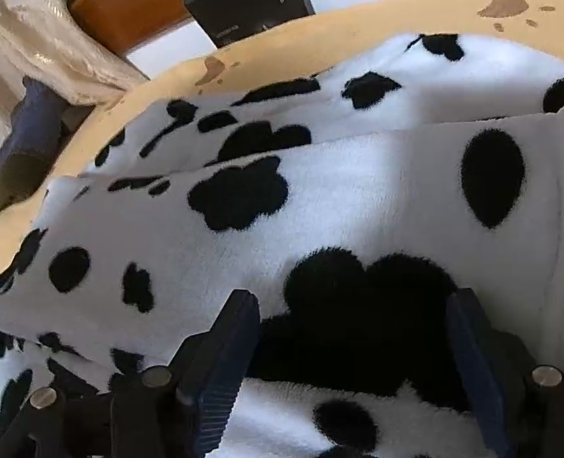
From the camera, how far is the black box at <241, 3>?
Relative to the camera, the black box at <241, 3> sits at a depth of 37.0 cm.
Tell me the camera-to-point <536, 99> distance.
Looking through the camera, point <536, 99> is about 15.5 cm away.
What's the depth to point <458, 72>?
Along the camera's viewing axis, point <458, 72> is 19.1 cm out.
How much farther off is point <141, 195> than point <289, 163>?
With point <289, 163> set to zero depth, point <141, 195> sits at 5.5 cm.
